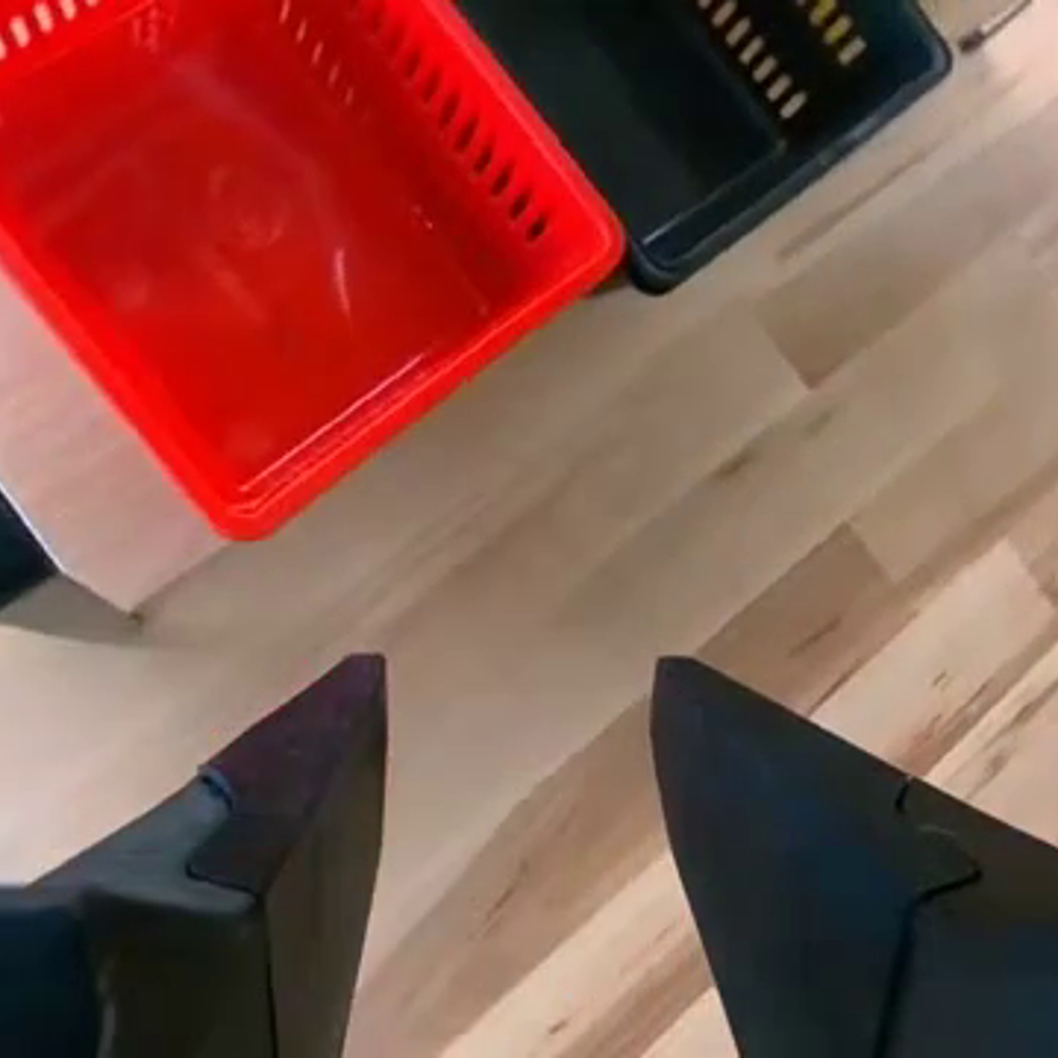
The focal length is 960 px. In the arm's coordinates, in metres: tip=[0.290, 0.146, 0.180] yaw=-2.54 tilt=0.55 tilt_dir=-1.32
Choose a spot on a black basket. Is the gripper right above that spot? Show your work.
Black basket: pixel (642, 86)
Spot straight below the gripper: (356, 702)
Offset right in the image ≈ 0.095 m
Offset up in the image ≈ 0.214 m
Image right, in the arm's axes = (cos(yaw), sin(yaw)) = (cos(-2.54), sin(-2.54)) = (-0.824, -0.566)
Image up, in the arm's axes = (-sin(yaw), cos(yaw)) = (0.566, -0.824)
Move = offset right × image right + offset up × image up = 0.095 × (-0.824, -0.566) + 0.214 × (0.566, -0.824) = (0.043, -0.230) m
New position = tip + move = (0.290, 0.146) + (0.043, -0.230) = (0.333, -0.084) m
Distance to move = √(0.043² + (-0.230)²) = 0.234 m
Lined up (within 0.02 m)? 0.234 ≥ 0.02, so no
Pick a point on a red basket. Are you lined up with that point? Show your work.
Red basket: pixel (263, 180)
Spot straight below the gripper: (356, 702)
Offset right in the image ≈ -0.035 m
Offset up in the image ≈ 0.149 m
Image right, in the arm's axes = (cos(yaw), sin(yaw)) = (cos(-2.54), sin(-2.54)) = (-0.824, -0.566)
Image up, in the arm's axes = (-sin(yaw), cos(yaw)) = (0.566, -0.824)
Move = offset right × image right + offset up × image up = -0.035 × (-0.824, -0.566) + 0.149 × (0.566, -0.824) = (0.113, -0.103) m
New position = tip + move = (0.290, 0.146) + (0.113, -0.103) = (0.403, 0.043) m
Distance to move = √(0.113² + (-0.103)²) = 0.153 m
Lined up (within 0.02 m)? 0.153 ≥ 0.02, so no
